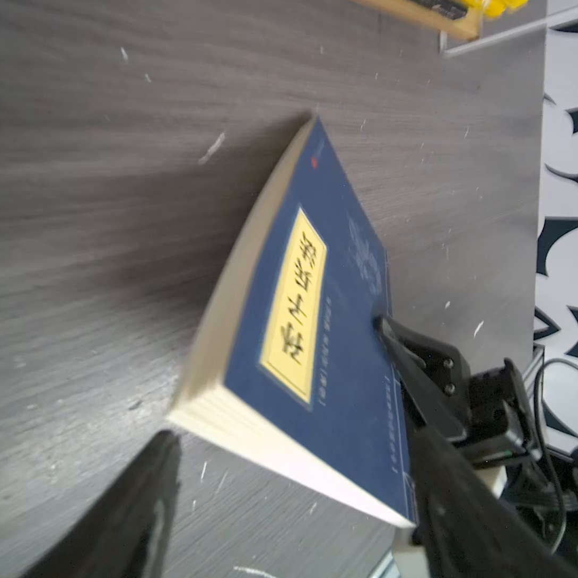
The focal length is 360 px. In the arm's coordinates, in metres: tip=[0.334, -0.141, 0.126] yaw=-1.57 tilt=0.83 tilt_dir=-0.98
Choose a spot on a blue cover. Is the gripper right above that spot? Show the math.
Blue cover: at (349, 423)
Going straight down, the gripper lands at: (234, 417)
Gap right in the picture ≈ 0.062 m
Gap up in the picture ≈ -0.024 m
Picture right, in the arm's axes = (cos(yaw), sin(yaw)) = (cos(-1.57), sin(-1.57)) = (0.001, -1.000)
Picture up, in the arm's axes = (-sin(yaw), cos(yaw)) = (1.000, 0.001)
Move = gap right × picture right + gap up × picture up = 0.062 × (0.001, -1.000) + (-0.024) × (1.000, 0.001) = (-0.024, -0.062) m
New position = tip + move = (0.334, -0.141) + (-0.024, -0.062) = (0.310, -0.203) m
Distance to move = √((-0.024)² + (-0.062)²) = 0.066 m
Lined up (within 0.02 m)? 0.066 ≥ 0.02, so no
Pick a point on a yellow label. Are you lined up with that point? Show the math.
Yellow label: at (286, 357)
Going straight down, the gripper lands at: (234, 417)
Gap right in the picture ≈ 0.027 m
Gap up in the picture ≈ 0.011 m
Picture right, in the arm's axes = (cos(yaw), sin(yaw)) = (cos(-1.57), sin(-1.57)) = (0.001, -1.000)
Picture up, in the arm's axes = (-sin(yaw), cos(yaw)) = (1.000, 0.001)
Move = gap right × picture right + gap up × picture up = 0.027 × (0.001, -1.000) + 0.011 × (1.000, 0.001) = (0.011, -0.027) m
New position = tip + move = (0.334, -0.141) + (0.011, -0.027) = (0.345, -0.168) m
Distance to move = √(0.011² + (-0.027)²) = 0.029 m
Lined up (within 0.02 m)? 0.029 ≥ 0.02, so no
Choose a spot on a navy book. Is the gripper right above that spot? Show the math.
Navy book: at (289, 387)
Going straight down, the gripper lands at: (234, 417)
Gap right in the picture ≈ 0.025 m
Gap up in the picture ≈ 0.001 m
Picture right, in the arm's axes = (cos(yaw), sin(yaw)) = (cos(-1.57), sin(-1.57)) = (0.001, -1.000)
Picture up, in the arm's axes = (-sin(yaw), cos(yaw)) = (1.000, 0.001)
Move = gap right × picture right + gap up × picture up = 0.025 × (0.001, -1.000) + 0.001 × (1.000, 0.001) = (0.001, -0.025) m
New position = tip + move = (0.334, -0.141) + (0.001, -0.025) = (0.335, -0.166) m
Distance to move = √(0.001² + (-0.025)²) = 0.025 m
Lined up (within 0.02 m)? 0.025 ≥ 0.02, so no
